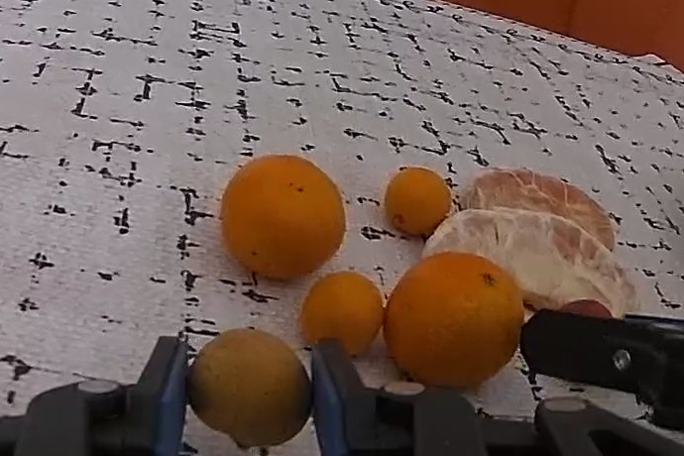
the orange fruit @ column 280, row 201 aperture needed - 0.04 m.
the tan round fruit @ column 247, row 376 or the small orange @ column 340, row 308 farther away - The small orange.
